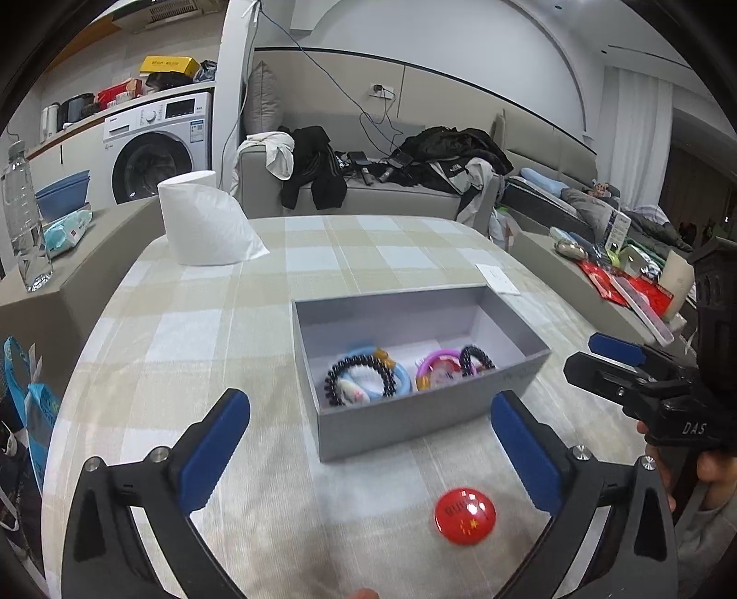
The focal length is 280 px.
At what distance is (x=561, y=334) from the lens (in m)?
0.320

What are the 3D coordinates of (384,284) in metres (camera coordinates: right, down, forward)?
(0.020, -0.038, 0.357)

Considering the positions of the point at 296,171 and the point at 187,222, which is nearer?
the point at 187,222

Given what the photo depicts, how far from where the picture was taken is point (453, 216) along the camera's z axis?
1.403 meters

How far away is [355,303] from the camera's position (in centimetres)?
21.9

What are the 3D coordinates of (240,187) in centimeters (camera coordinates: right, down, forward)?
(-54.8, -54.5, 103.7)

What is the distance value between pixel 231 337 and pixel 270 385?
0.235 ft

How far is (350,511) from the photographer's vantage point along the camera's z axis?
0.143 metres

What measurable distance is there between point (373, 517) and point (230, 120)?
147.4 centimetres

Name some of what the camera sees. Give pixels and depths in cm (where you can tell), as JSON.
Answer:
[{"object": "grey open box", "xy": [417, 426], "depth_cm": 17.4}, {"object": "blue ring", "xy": [400, 375]}, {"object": "purple ring", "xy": [433, 357]}, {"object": "white paper roll", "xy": [202, 226], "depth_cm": 32.0}, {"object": "red round badge", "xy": [465, 516], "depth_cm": 13.6}]

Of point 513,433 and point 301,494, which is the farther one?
point 301,494

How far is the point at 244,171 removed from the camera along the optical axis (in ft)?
3.217

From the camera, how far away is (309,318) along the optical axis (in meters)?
0.211

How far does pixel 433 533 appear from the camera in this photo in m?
0.134

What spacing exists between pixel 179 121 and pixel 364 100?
1.173m

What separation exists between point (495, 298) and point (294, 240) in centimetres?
32.2

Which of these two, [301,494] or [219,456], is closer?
[219,456]

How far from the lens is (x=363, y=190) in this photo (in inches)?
46.33
